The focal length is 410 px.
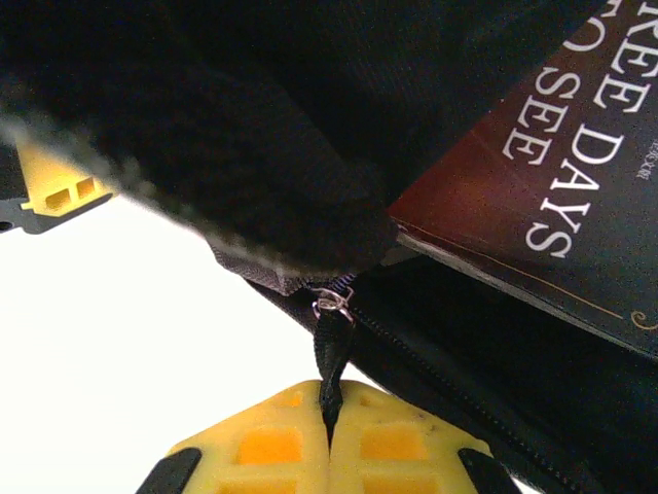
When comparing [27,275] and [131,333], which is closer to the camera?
[131,333]

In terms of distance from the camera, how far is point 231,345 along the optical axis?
275mm

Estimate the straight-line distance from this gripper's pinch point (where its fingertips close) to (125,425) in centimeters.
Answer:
27.0

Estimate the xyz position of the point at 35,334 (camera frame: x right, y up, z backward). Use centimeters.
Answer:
(-27.2, -7.7, -37.0)

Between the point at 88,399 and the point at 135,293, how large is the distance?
9.1cm

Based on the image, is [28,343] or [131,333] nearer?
[131,333]

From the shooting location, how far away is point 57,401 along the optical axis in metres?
0.335

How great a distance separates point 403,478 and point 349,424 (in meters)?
0.015

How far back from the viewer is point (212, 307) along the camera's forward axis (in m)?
0.290

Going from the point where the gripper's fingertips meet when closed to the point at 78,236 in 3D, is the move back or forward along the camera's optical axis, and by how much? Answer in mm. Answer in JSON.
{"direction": "forward", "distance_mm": 285}

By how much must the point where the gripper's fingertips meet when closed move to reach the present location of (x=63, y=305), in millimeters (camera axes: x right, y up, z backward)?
(-242, -13, -270)

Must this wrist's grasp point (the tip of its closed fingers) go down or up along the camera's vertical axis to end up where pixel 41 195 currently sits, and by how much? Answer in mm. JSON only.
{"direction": "up", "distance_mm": 57}

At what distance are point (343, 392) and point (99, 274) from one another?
338 millimetres

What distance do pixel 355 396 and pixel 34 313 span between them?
413mm

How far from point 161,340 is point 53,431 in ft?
0.429

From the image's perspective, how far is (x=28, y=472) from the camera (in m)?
0.328

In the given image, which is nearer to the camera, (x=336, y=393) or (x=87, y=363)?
(x=336, y=393)

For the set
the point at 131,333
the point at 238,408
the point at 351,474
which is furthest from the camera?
the point at 131,333

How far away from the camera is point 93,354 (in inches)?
13.01

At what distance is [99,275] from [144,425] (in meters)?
0.140

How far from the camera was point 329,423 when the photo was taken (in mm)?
74

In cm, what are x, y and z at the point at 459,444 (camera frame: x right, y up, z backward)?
(2.1, -3.1, -6.4)

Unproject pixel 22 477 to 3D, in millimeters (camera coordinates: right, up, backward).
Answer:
(-252, -185, -329)

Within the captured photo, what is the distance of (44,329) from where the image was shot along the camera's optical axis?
36.6 cm

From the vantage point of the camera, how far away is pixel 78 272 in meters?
0.366

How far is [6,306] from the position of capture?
1.317 feet

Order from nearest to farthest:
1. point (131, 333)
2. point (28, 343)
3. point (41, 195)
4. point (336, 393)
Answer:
point (336, 393)
point (41, 195)
point (131, 333)
point (28, 343)
